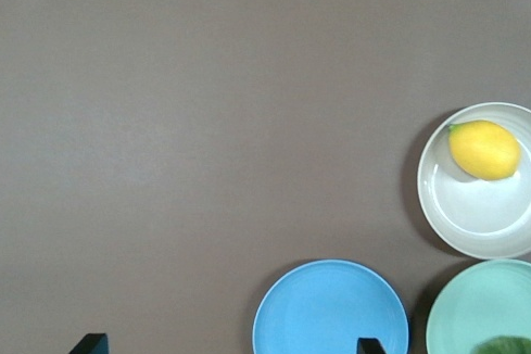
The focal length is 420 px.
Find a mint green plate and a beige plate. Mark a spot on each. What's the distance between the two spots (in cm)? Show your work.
Mint green plate: pixel (503, 330), depth: about 54.9 cm
Beige plate: pixel (495, 213), depth: about 54.3 cm
Gap in the image plane: about 15.5 cm
Depth gap = 54.9 - 54.3 = 0.6 cm
Straight-line distance = sqrt(gap in the image plane^2 + depth gap^2) = sqrt(15.5^2 + 0.6^2) = 15.5 cm
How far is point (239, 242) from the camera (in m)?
0.552
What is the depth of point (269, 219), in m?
0.552
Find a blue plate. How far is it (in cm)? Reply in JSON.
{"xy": [331, 337], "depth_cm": 54.9}
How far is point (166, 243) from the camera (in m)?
0.552
